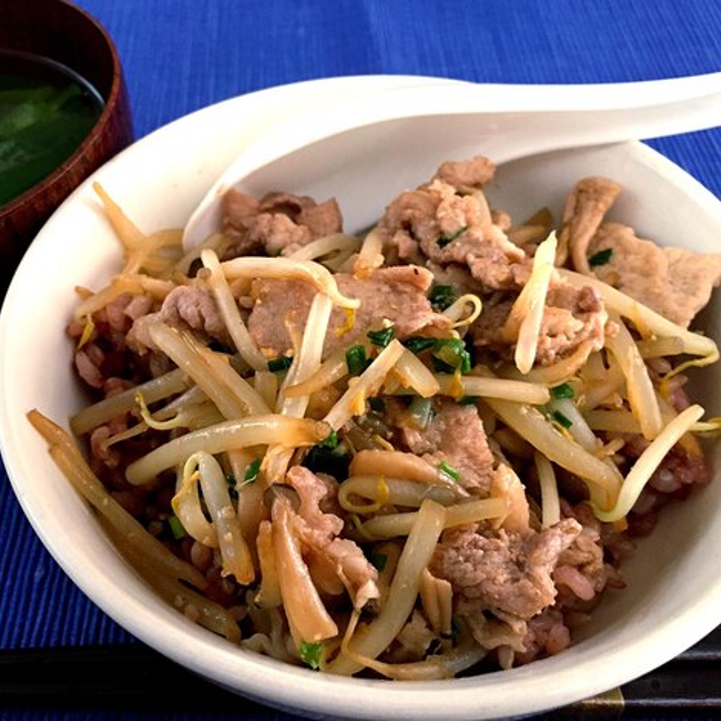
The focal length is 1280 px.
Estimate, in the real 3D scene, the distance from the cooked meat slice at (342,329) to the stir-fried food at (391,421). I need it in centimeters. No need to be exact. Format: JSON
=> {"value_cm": 2}
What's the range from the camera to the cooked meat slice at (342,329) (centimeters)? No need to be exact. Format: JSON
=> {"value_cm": 26}
